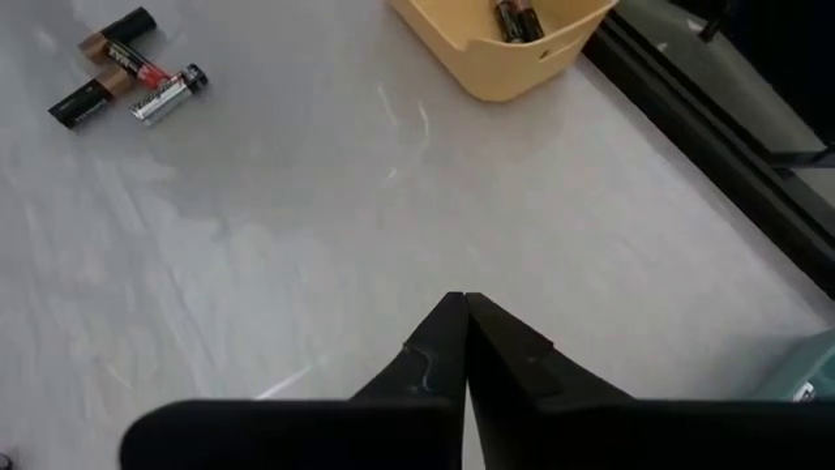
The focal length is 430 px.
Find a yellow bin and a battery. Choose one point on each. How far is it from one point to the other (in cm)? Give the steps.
Yellow bin: at (497, 69), depth ≈ 23.9 cm
Battery: at (178, 89), depth ≈ 26.0 cm
Offset in the image plane ≈ 19.4 cm
Depth offset = 26.0 - 23.9 = 2.1 cm
Straight-line distance = √(offset in the image plane² + depth offset²) = √(19.4² + 2.1²) = 19.5 cm
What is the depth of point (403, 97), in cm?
27.7
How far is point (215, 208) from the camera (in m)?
0.243
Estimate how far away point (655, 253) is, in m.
0.242
